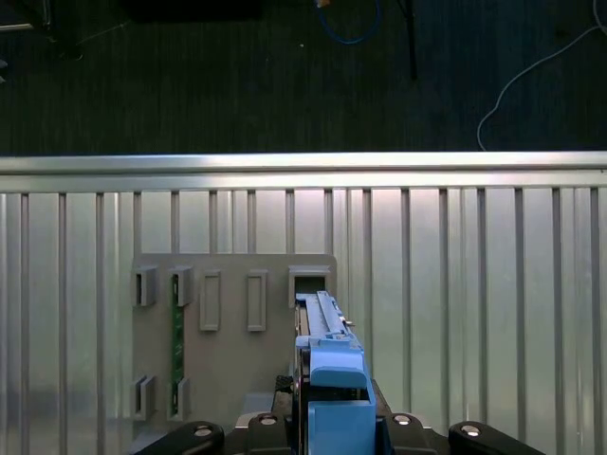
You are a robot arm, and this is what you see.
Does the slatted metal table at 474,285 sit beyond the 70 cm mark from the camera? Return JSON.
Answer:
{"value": false}
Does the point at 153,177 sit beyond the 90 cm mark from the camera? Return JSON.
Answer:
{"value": false}
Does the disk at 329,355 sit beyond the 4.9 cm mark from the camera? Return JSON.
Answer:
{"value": true}
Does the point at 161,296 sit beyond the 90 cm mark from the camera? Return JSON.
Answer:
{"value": false}
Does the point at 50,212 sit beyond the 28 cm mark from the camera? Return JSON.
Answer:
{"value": true}
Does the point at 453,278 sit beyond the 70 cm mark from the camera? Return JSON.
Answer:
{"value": false}
